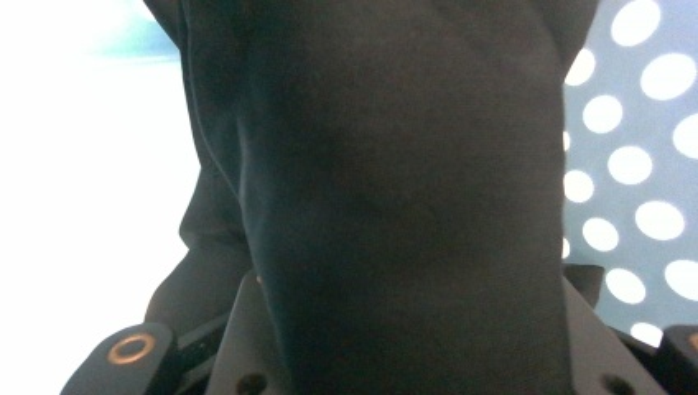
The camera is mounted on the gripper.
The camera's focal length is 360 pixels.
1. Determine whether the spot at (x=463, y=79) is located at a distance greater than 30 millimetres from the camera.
yes
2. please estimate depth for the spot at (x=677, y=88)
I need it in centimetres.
7.9 centimetres
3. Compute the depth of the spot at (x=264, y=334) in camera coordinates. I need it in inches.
2.5 inches
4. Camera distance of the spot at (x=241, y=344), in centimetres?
6.1 centimetres
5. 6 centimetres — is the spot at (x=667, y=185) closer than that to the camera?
no
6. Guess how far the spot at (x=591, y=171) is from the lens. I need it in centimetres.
10.1 centimetres
